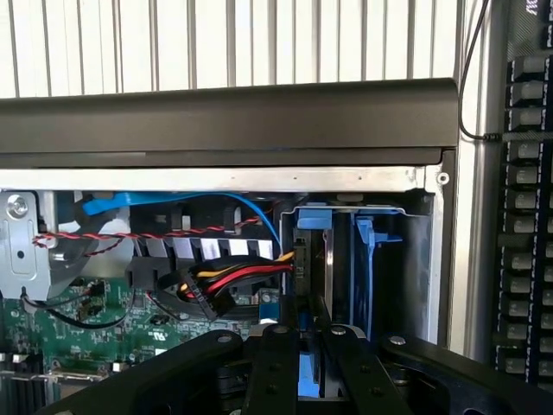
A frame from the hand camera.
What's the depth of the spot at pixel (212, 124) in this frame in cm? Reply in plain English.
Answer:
The spot at pixel (212, 124) sits about 15.3 cm away.
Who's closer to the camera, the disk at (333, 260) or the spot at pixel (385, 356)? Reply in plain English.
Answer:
The spot at pixel (385, 356), by the look of it.
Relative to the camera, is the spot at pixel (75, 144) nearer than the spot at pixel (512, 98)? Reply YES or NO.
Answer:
YES
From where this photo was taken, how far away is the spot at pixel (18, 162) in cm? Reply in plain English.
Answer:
17.5 cm, roughly.
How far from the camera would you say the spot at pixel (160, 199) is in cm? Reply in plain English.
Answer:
17.7 cm.
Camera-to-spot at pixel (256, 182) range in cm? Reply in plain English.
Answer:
I'd say 15.4 cm.
